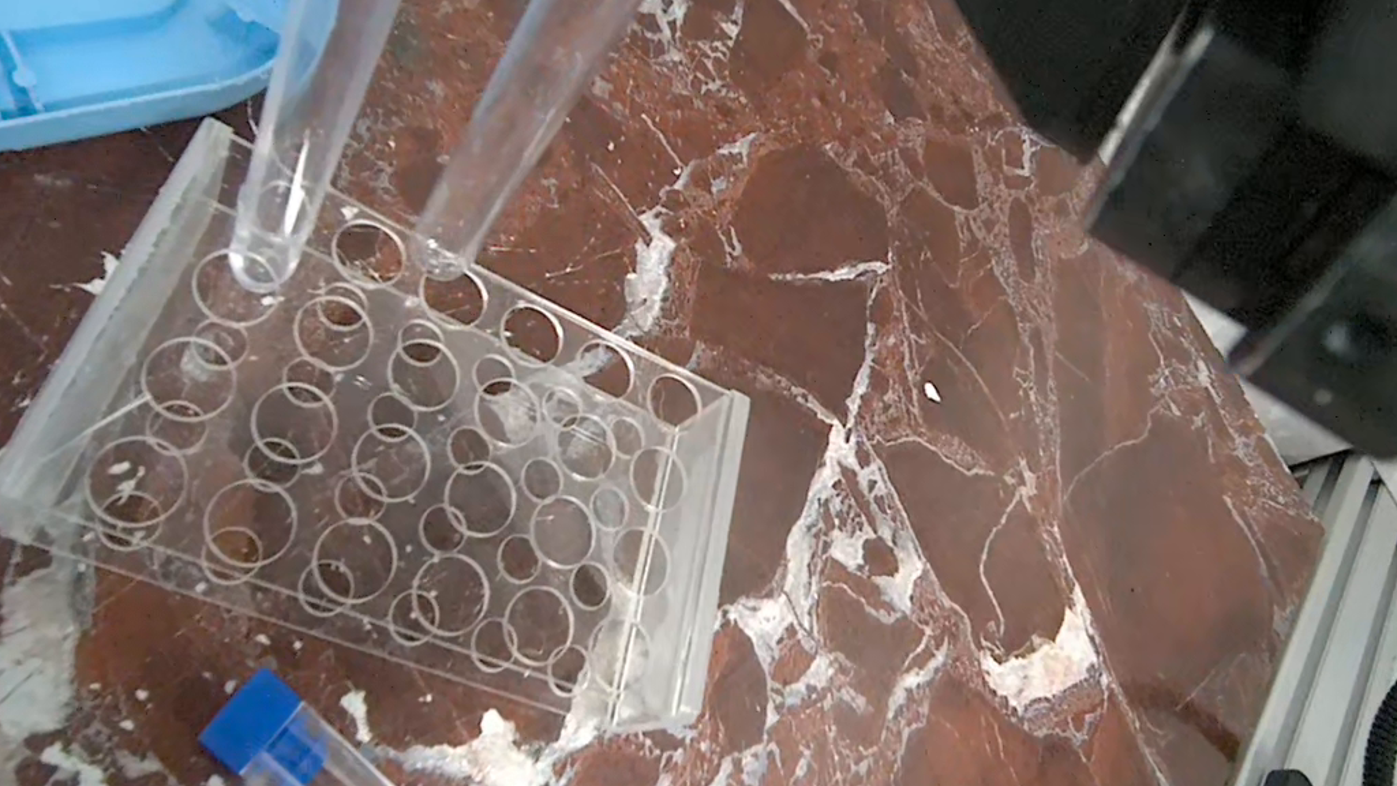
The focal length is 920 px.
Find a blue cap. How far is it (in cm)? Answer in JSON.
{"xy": [255, 718], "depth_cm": 17.2}
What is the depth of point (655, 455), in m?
0.250
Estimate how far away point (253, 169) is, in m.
0.176
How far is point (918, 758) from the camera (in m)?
0.269
